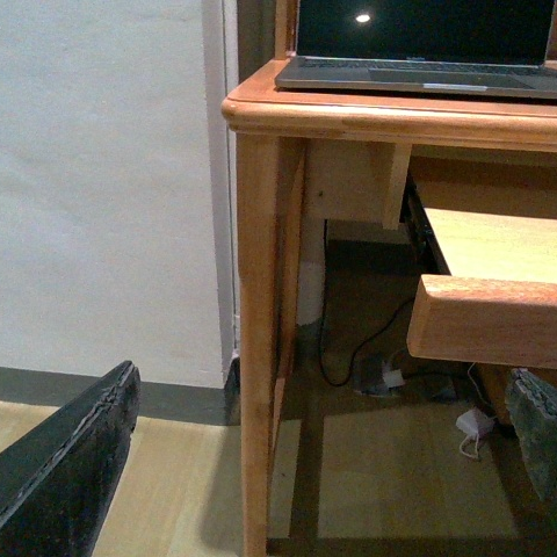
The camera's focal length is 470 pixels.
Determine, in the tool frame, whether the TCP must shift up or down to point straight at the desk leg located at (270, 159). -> down
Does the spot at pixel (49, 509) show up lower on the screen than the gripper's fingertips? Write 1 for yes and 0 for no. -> 1
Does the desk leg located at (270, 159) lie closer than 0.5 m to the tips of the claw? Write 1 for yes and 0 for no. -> 1
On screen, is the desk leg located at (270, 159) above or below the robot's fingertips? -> above
